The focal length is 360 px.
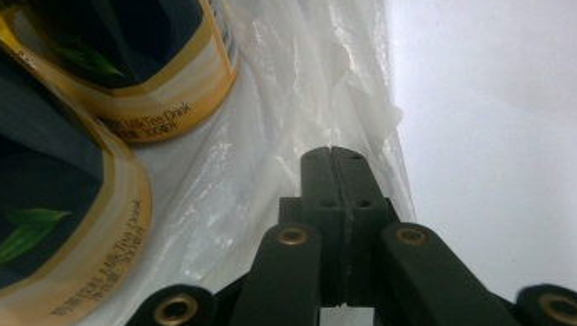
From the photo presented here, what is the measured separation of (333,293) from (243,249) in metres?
0.03

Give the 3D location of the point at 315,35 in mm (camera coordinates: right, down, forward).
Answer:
(10, -48, 135)

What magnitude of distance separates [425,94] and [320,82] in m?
0.04

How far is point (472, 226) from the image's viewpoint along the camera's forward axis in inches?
4.44

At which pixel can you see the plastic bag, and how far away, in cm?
[318, 62], 12.6 cm

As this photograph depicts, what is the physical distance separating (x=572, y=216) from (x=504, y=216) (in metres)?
0.02

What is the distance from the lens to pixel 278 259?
0.218ft

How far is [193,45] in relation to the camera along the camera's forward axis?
10.1 cm

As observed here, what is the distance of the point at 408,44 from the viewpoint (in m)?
0.15

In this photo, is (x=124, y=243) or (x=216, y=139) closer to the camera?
(x=124, y=243)

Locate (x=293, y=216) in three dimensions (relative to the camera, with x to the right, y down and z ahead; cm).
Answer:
(0.1, 1.2, 8.2)

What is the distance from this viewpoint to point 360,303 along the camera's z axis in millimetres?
80

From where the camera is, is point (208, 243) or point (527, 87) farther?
point (527, 87)

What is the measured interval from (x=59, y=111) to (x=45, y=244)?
0.03 metres

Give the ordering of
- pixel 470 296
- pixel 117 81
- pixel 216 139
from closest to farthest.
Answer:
pixel 470 296 < pixel 117 81 < pixel 216 139

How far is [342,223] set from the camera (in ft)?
0.26

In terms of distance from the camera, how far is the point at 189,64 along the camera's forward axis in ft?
0.34

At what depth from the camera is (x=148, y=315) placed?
5.7 centimetres
